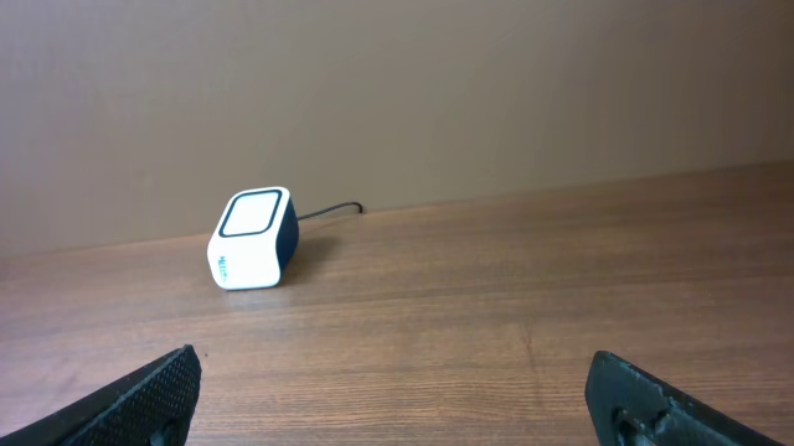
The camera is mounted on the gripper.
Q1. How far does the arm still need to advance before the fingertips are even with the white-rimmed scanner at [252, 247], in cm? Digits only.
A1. 34.6

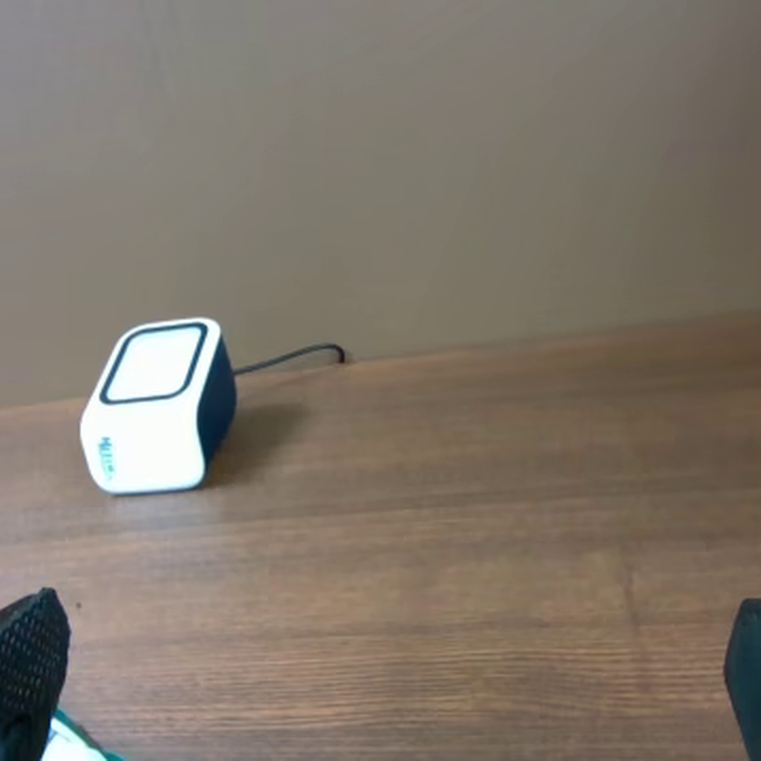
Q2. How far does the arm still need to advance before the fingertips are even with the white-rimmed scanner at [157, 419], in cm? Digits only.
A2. 34.7

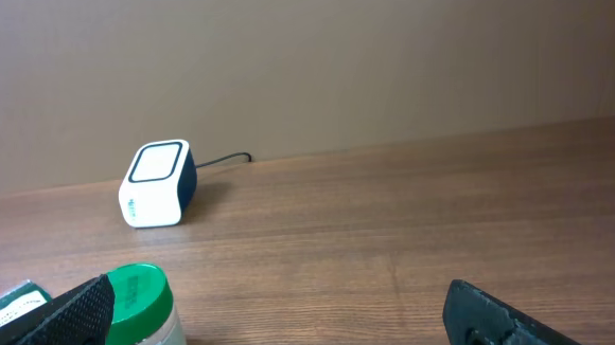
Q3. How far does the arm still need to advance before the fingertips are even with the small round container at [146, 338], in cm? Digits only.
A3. 9.4

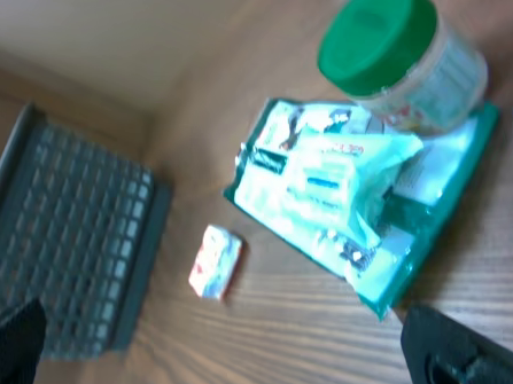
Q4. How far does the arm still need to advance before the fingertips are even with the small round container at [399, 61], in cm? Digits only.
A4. 12.5

